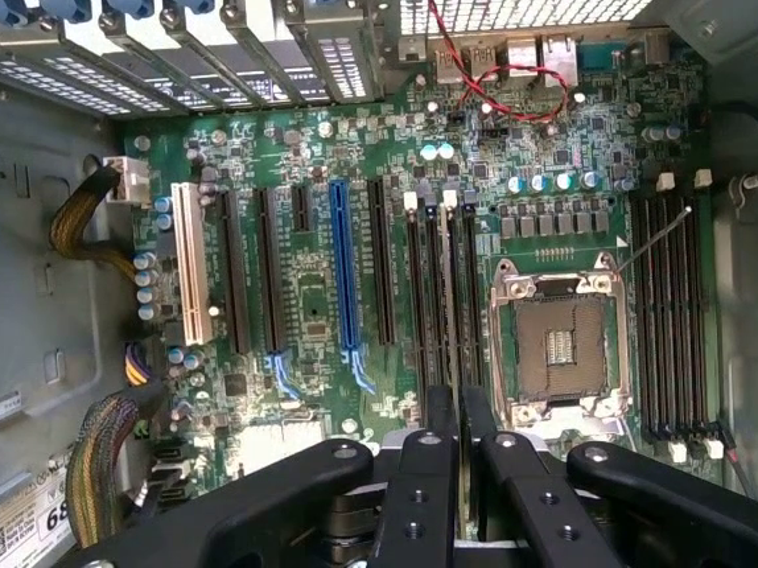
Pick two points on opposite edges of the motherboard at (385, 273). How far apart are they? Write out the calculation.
Real size ≈ 32.1 cm
Endpoints: (138, 283), (712, 260)
Apparent size = √((712 - 138)² + (283 - 260)²) = 574 px
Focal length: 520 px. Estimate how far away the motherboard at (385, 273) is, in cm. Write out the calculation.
Depth = focal length · real size / apparent size = 520 · 32.1 / 574 = 29.1 cm
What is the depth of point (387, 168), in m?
0.289
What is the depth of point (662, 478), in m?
0.092
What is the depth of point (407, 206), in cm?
27.3
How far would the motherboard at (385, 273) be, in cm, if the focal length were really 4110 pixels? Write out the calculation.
Depth = focal length · real size / apparent size = 4110 · 32.1 / 574 = 229.8 cm
